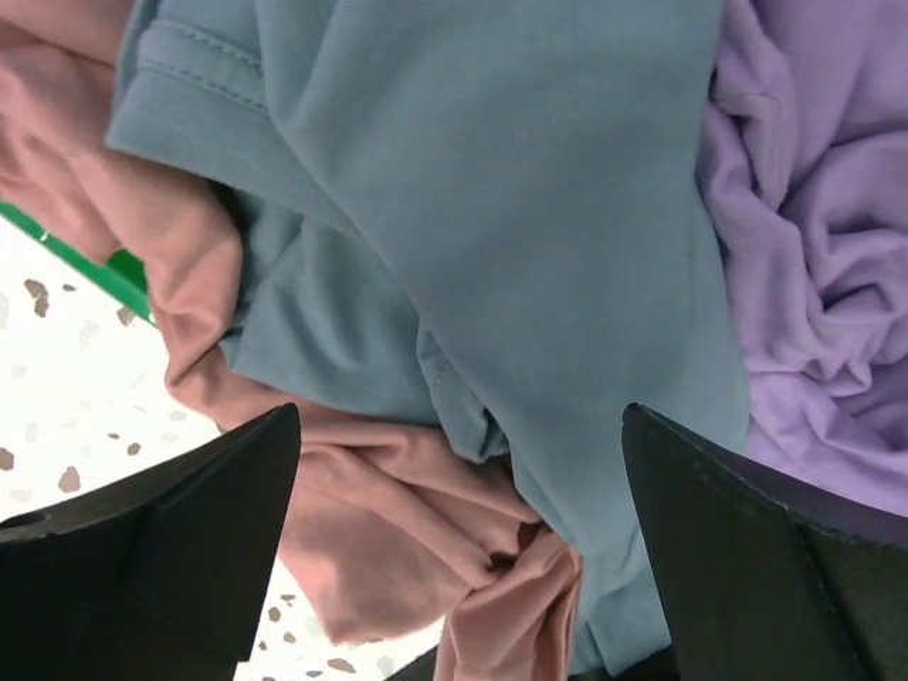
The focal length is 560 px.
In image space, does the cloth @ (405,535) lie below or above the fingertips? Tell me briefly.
The cloth @ (405,535) appears below the fingertips in the 2D image.

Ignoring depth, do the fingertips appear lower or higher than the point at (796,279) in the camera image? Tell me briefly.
The fingertips are lower in the camera image.

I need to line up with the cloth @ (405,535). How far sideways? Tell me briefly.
Taken left-right from the claw, the cloth @ (405,535) is located 0.7 in left.

